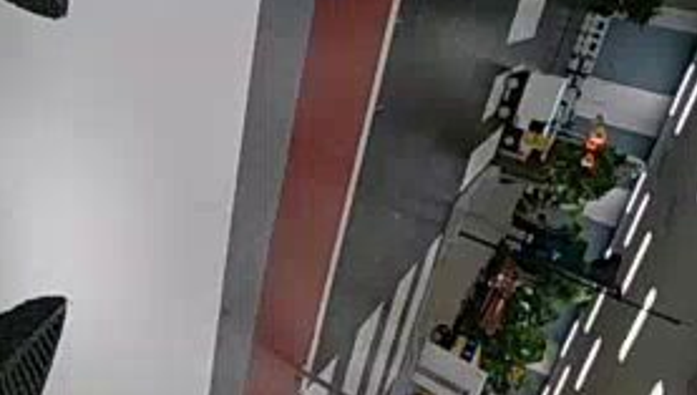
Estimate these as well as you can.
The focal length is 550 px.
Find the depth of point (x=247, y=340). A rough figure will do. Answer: 2.8 m
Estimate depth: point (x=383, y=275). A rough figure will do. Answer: 4.8 m
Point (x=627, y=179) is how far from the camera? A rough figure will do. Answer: 11.2 m
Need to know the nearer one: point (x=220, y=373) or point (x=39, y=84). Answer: Point (x=39, y=84)
